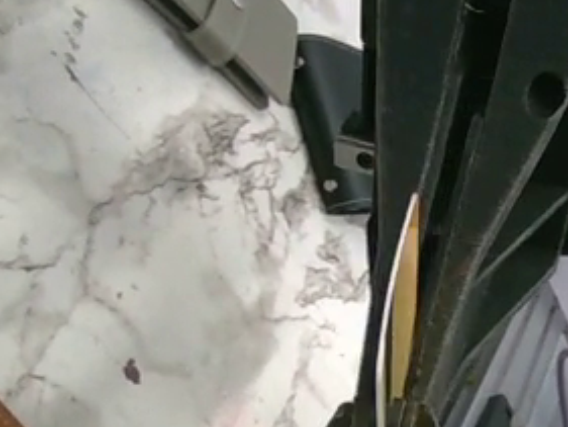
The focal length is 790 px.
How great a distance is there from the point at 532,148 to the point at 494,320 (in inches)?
2.07

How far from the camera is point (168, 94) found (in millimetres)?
389

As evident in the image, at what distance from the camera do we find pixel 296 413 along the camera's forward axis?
376mm

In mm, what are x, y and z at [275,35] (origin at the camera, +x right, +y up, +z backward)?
(-2, 95, -451)

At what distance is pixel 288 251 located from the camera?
41.9 cm

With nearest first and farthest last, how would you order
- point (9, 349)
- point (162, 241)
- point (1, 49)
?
1. point (9, 349)
2. point (1, 49)
3. point (162, 241)

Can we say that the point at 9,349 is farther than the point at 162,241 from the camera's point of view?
No

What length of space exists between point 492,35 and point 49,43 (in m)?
0.21

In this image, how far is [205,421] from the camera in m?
0.33

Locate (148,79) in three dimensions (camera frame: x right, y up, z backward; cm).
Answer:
(-5.9, 5.8, -38.2)

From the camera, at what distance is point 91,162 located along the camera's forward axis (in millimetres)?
334

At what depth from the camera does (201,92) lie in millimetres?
410

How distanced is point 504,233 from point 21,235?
177 mm

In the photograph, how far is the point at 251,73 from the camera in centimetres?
42.3

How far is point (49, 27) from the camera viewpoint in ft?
1.13

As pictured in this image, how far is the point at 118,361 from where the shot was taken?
30.5 cm

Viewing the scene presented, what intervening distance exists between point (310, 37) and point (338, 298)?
15.3 centimetres

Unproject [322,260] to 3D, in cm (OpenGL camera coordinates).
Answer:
(2.2, -2.6, -44.3)

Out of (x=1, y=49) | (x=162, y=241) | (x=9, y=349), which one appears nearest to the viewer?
(x=9, y=349)

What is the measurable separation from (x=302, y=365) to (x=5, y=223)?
161mm

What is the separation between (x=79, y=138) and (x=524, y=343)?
443mm
